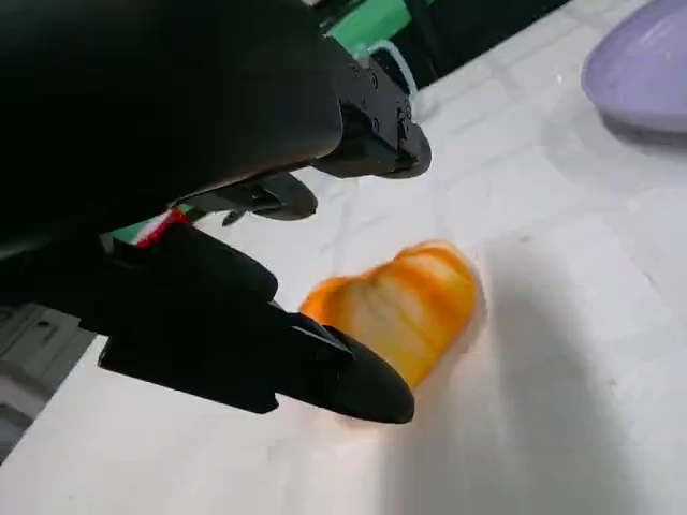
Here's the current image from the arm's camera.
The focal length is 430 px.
farther from lens, the spot at 97,416 or the orange-striped glossy roll at 396,306	the spot at 97,416
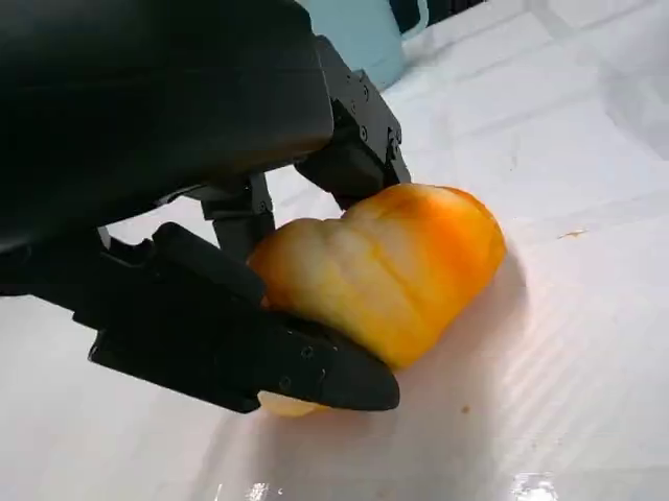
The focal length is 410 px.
farther from lens, the spot at 617,47 or the bread at 387,266	the spot at 617,47
